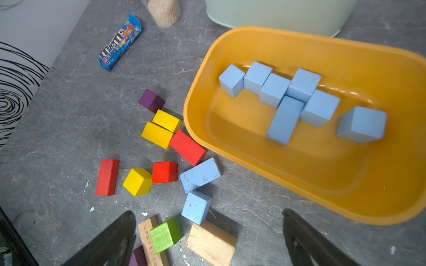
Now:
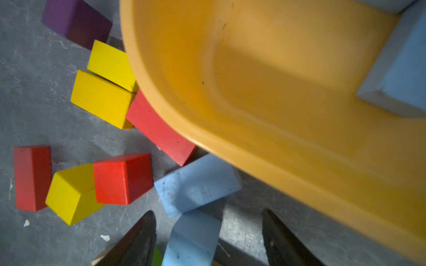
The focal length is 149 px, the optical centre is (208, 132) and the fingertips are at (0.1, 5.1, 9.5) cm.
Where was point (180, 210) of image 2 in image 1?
[191, 188]
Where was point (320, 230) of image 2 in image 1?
[258, 198]
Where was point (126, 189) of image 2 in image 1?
[169, 176]
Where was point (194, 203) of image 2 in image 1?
[198, 184]
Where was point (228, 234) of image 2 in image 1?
[215, 205]
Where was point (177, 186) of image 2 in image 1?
[191, 176]
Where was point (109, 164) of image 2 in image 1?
[161, 163]
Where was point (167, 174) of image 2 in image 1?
[186, 171]
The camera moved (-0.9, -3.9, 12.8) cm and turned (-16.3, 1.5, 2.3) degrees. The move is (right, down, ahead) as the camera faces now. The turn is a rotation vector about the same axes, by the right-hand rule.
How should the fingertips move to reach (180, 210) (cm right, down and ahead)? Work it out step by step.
Same point in image 1: (191, 188)
Lens distortion: small
Corrected for the turn = (191, 188) rotated by (16.3, -1.5, -2.3) degrees = (189, 144)
Parallax in y = 144 - 210 = -66 px
Pixels from centre = 144 - 132 = 12 px
Depth = (focal length * move down - pixels from centre * move ahead) / parallax = (149 * (-3.9) - 12 * 12.8) / (-66) = (-581.1 - 153.6) / (-66) = -734.7 / (-66) = 11.1 cm
Right of the camera: about -2.1 cm
Down from the camera: about 5.5 cm
From the fingertips = (right, down, depth) - fingertips = (-2.1, 5.5, 11.1) - (0.1, 5.1, 9.5) = (-2.2, 0.4, 1.6) cm
Between the fingers? maybe
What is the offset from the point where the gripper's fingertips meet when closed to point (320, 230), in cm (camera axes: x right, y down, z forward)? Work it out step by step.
Same point in image 1: (258, 198)
Lens distortion: small
Corrected for the turn = (258, 198) rotated by (16.3, -1.5, -2.3) degrees = (252, 150)
Parallax in y = 150 - 230 = -80 px
Pixels from centre = 150 - 132 = 18 px
Depth = (focal length * move down - pixels from centre * move ahead) / parallax = (149 * (-3.9) - 18 * 12.8) / (-80) = (-581.1 - 230.4) / (-80) = -811.5 / (-80) = 10.1 cm
Right of the camera: about 7.6 cm
Down from the camera: about 6.2 cm
From the fingertips = (right, down, depth) - fingertips = (7.6, 6.2, 10.1) - (0.1, 5.1, 9.5) = (7.5, 1.1, 0.6) cm
Between the fingers? no
